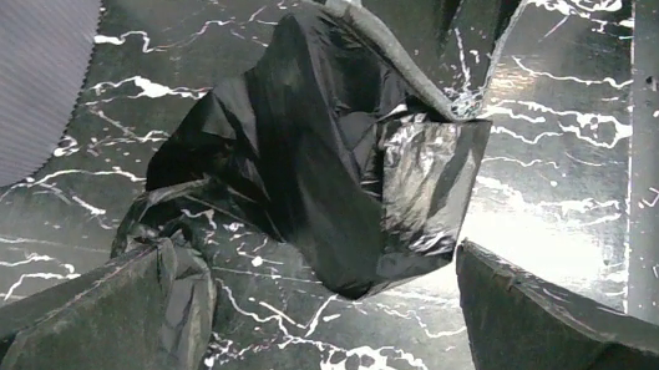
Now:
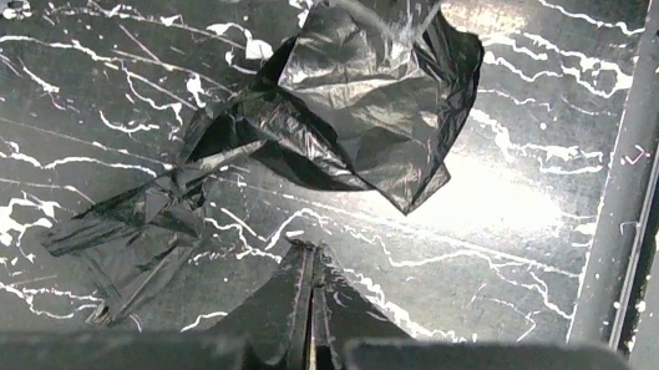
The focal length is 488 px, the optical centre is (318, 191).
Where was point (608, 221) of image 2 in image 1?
[639, 265]
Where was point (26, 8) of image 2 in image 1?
[73, 145]
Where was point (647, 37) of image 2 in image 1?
[637, 87]
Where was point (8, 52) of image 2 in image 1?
[60, 185]
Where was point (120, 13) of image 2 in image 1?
[152, 137]
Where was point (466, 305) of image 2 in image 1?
hidden
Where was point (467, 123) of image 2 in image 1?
[478, 192]
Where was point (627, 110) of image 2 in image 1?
[633, 156]
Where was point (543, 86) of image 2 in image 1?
[546, 146]
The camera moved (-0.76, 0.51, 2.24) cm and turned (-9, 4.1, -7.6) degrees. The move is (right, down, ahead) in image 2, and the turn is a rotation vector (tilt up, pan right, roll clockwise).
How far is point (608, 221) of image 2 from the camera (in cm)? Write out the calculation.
Match in image 1: (639, 265)
Lens distortion: small
Without the rotation = (639, 265) rotated by (9, -4.1, 7.6) degrees = (580, 224)
Parallax in x = 580 - 608 = -28 px
Pixels from centre = 580 - 318 = 262 px
Depth = (focal length × move right - pixels from centre × move ahead) / parallax = (488 × (-0.76) - 262 × 2.24) / (-28) = (-370.88 - 586.88) / (-28) = -957.76 / (-28) = 34.2 cm
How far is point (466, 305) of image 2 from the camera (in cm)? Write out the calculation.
Match in image 1: hidden, so can't triangulate
Depth by eye ≈ 32.9 cm
